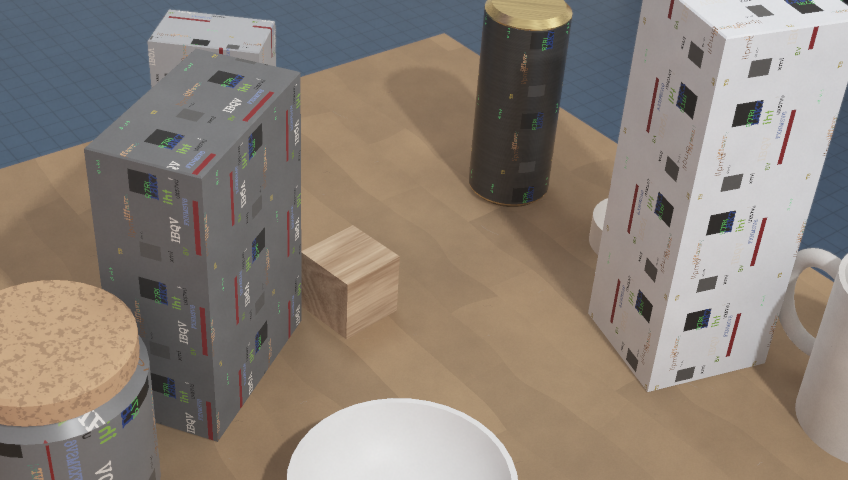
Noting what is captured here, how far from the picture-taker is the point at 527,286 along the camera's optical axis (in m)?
0.739

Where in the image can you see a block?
(349, 281)

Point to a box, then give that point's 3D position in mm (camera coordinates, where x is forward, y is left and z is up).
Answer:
(204,230), at (544, 97, 4)

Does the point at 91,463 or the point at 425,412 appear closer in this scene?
the point at 91,463

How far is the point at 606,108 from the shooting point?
2137 millimetres

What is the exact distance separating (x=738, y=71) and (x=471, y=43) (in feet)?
5.814

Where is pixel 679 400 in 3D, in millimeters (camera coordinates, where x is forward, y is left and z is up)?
(666, -138, -87)

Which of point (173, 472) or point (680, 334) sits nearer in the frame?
point (173, 472)

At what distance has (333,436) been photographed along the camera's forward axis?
1.966 feet

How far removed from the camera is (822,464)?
2.079 ft

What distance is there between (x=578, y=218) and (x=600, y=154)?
0.082m

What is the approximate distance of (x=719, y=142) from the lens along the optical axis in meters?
0.579

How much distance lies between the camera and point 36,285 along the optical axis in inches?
21.95

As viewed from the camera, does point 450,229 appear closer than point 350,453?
No

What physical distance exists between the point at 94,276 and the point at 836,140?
1.646 m

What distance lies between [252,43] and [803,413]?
0.387 metres

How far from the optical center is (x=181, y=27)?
771mm

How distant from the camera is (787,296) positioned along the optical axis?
2.209 ft

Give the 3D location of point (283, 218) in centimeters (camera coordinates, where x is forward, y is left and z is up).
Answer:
(63.3, 7.2, 1.1)
